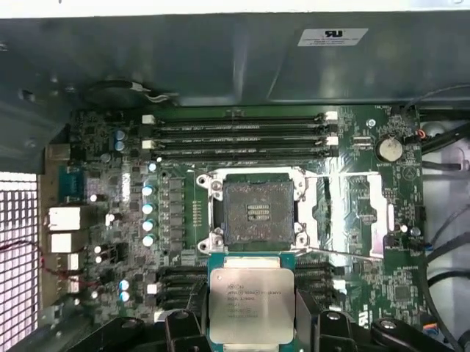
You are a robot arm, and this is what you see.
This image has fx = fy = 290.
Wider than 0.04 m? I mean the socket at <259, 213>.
Yes

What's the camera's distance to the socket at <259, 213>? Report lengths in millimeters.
Depth: 258 mm.

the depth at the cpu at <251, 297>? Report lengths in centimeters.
Roughly 14.9 cm from the viewpoint.

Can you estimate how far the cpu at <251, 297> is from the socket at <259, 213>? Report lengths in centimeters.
Roughly 11.5 cm.

